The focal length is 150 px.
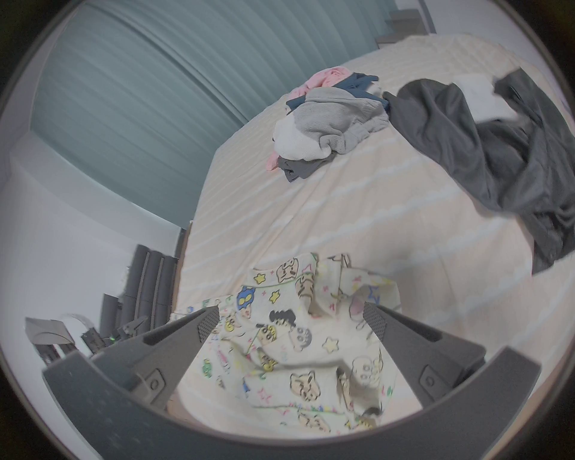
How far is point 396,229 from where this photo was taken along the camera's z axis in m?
0.19

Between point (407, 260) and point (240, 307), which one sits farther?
point (240, 307)

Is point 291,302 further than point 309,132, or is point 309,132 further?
point 309,132

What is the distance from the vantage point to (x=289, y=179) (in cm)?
36.5

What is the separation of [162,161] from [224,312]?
1667mm

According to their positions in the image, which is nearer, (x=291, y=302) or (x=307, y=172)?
(x=291, y=302)

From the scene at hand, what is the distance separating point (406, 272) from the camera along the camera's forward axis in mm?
161

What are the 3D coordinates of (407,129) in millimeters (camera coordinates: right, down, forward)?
(231, -193, 219)

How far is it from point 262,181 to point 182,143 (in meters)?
1.30

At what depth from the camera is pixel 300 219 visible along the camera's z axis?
0.29m

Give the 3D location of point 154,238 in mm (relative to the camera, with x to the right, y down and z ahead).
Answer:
(-1642, 99, 1564)

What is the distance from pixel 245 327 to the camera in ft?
0.82

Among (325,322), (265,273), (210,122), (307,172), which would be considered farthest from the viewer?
(210,122)

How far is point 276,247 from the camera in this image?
0.30 meters

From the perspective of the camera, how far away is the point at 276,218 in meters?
0.33

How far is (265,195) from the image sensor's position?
0.40 m

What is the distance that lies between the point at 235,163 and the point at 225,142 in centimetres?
55.2

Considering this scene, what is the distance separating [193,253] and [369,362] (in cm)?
60.9

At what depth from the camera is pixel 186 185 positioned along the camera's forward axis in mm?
1513

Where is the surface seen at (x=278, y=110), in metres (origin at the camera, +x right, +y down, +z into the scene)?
(-0.045, -0.632, 0.698)

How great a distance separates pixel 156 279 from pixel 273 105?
202.0cm

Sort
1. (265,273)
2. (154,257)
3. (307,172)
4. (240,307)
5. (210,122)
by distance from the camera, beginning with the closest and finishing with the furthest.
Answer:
(240,307), (265,273), (307,172), (210,122), (154,257)

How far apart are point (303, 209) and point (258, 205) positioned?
147 mm
